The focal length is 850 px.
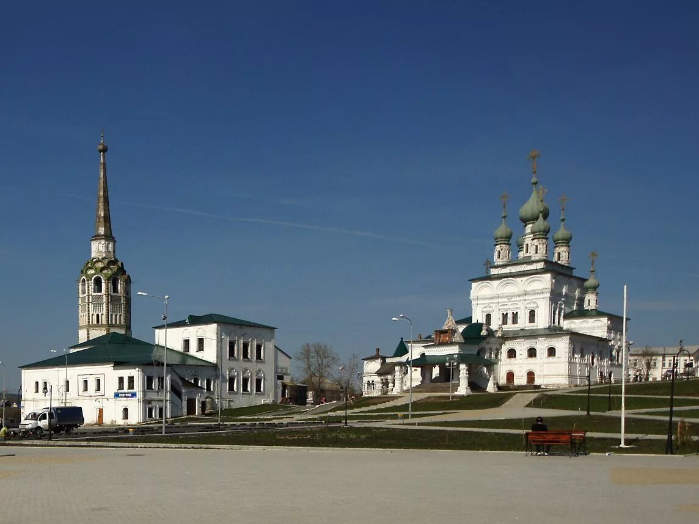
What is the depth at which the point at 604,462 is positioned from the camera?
24271mm

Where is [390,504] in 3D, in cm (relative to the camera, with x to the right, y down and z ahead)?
(76, 445, 1564)

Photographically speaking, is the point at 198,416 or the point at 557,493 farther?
the point at 198,416

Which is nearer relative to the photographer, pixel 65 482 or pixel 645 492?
pixel 645 492

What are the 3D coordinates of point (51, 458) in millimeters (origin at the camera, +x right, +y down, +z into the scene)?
(-9893, 6536, 28540)

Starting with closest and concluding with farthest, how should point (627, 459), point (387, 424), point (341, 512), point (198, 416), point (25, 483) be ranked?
1. point (341, 512)
2. point (25, 483)
3. point (627, 459)
4. point (387, 424)
5. point (198, 416)

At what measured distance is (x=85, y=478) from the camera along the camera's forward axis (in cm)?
2119

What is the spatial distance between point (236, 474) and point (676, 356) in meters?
18.0

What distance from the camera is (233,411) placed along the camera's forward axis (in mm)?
79528

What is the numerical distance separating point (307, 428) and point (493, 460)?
22536mm

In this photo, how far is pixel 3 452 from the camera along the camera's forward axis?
106 feet

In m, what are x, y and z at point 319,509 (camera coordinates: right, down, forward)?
(-0.53, 4.37, 15.10)

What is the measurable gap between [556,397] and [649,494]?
161 feet

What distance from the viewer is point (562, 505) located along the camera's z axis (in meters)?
15.2

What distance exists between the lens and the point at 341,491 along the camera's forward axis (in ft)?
58.1

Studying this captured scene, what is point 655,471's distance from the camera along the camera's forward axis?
69.0 ft

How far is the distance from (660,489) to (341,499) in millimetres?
6611

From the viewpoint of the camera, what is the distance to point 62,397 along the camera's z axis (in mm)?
79841

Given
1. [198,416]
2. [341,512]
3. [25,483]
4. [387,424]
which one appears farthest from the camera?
[198,416]

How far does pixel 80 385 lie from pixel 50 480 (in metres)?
61.3

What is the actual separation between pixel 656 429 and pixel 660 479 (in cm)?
1998

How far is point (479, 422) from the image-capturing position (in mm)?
46811

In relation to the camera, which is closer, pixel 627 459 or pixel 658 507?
pixel 658 507
